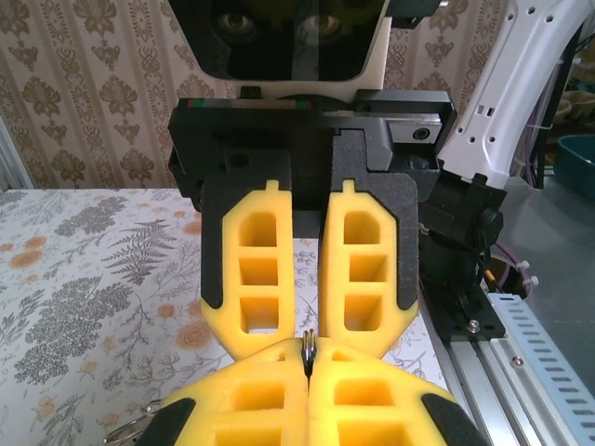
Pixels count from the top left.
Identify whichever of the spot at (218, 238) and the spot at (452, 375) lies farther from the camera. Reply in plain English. The spot at (452, 375) is the farther one.
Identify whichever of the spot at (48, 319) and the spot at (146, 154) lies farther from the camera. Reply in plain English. The spot at (146, 154) is the farther one.
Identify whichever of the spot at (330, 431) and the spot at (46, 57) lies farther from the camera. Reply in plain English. The spot at (46, 57) is the farther one.
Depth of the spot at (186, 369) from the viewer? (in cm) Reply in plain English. 35.8 centimetres or so.
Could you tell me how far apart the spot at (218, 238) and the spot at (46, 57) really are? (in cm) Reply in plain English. They're about 71.7 centimetres apart.
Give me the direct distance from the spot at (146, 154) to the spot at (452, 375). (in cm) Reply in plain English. Looks like 64.4 centimetres.
